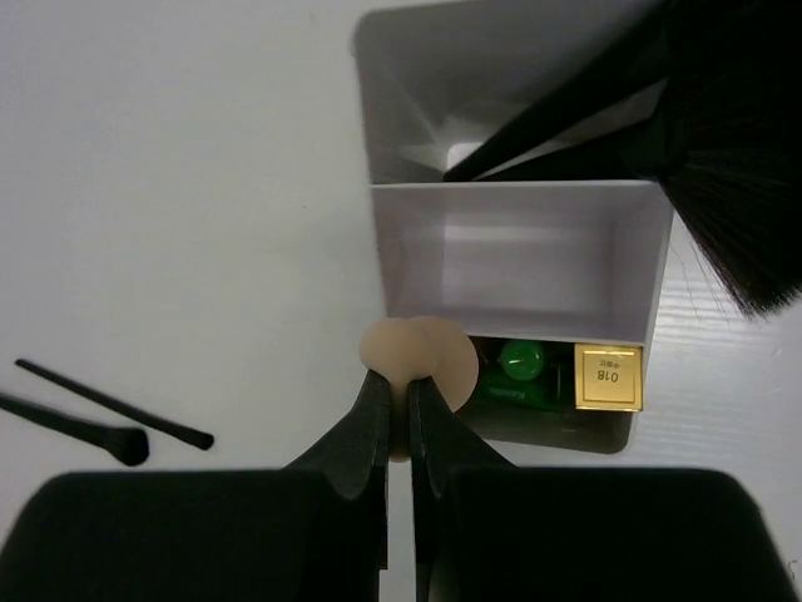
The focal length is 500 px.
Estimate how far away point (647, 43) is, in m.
0.128
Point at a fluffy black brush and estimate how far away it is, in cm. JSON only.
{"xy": [727, 162], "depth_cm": 11.7}
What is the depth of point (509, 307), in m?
0.264
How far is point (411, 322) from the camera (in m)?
0.143
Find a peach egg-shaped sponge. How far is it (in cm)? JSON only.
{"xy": [420, 355], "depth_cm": 13.4}
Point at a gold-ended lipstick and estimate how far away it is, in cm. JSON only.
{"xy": [608, 376], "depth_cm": 16.8}
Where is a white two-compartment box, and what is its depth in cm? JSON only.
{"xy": [391, 251], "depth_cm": 18.9}
